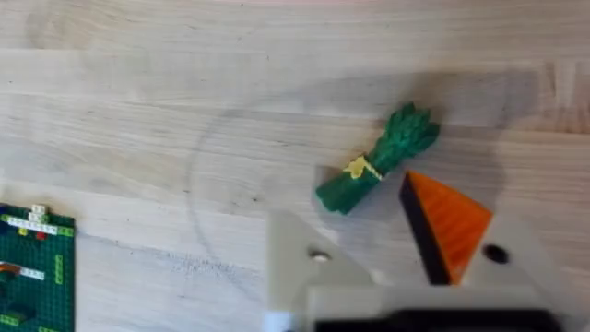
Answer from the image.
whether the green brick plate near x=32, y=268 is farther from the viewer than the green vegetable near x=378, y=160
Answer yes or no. yes
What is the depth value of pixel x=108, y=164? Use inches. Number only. 13
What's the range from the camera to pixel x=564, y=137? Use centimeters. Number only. 22
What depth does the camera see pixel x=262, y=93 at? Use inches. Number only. 11
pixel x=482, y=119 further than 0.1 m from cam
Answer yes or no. yes
